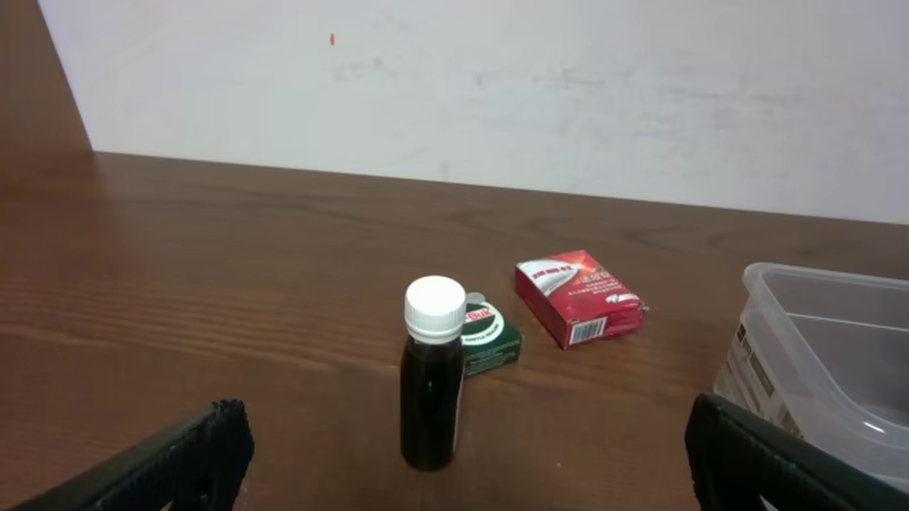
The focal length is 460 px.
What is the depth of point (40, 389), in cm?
29.3
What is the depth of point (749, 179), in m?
0.577
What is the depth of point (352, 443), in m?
0.274
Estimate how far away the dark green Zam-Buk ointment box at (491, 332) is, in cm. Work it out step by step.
Actual size ~ 4.8 cm
Opposite edges: (489, 302), (494, 367)
Apparent size = sqrt((494 - 489)**2 + (367 - 302)**2) = 65 px
Depth = focal length * actual size / apparent size = 460 * 4.8 / 65 = 34.0 cm
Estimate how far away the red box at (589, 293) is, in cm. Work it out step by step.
Actual size ~ 7.7 cm
Opposite edges: (530, 309), (623, 285)
Apparent size = sqrt((623 - 530)**2 + (309 - 285)**2) = 96 px
Depth = focal length * actual size / apparent size = 460 * 7.7 / 96 = 36.9 cm
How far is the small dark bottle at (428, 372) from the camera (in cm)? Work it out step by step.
Actual size ~ 3.0 cm
Opposite edges: (401, 372), (462, 373)
Apparent size = sqrt((462 - 401)**2 + (373 - 372)**2) = 61 px
Depth = focal length * actual size / apparent size = 460 * 3.0 / 61 = 22.6 cm
